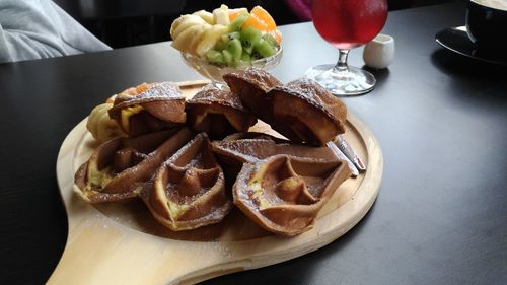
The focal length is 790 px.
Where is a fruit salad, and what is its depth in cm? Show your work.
Location: (227, 36)
Opposite edges: (170, 33), (281, 37)
Size in the image = √((281 − 170)² + (37 − 33)²) = 111 px
Actual size ≈ 11.4 cm
Distance from the camera = focal length × actual size ÷ size in the image = 790 × 11.4 ÷ 111 = 81.1 cm
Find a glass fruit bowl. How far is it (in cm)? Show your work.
Location: (223, 70)
Opposite edges: (188, 65), (279, 62)
Size in the image = √((279 − 188)² + (65 − 62)²) = 91 px
Actual size ≈ 9.5 cm
Distance from the camera = focal length × actual size ÷ size in the image = 790 × 9.5 ÷ 91 = 82.5 cm
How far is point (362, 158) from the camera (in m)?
0.74
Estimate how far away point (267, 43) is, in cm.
82.1
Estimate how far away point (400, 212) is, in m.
0.68
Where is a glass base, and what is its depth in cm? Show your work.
Location: (343, 80)
Opposite edges: (305, 74), (374, 85)
Size in the image = √((374 − 305)² + (85 − 74)²) = 70 px
Actual size ≈ 8.0 cm
Distance from the camera = focal length × actual size ÷ size in the image = 790 × 8.0 ÷ 70 = 90.3 cm
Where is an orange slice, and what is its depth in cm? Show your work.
Location: (261, 20)
Opposite edges: (250, 15), (276, 26)
Size in the image = √((276 − 250)² + (26 − 15)²) = 28 px
Actual size ≈ 2.9 cm
Distance from the camera = focal length × actual size ÷ size in the image = 790 × 2.9 ÷ 28 = 81.8 cm
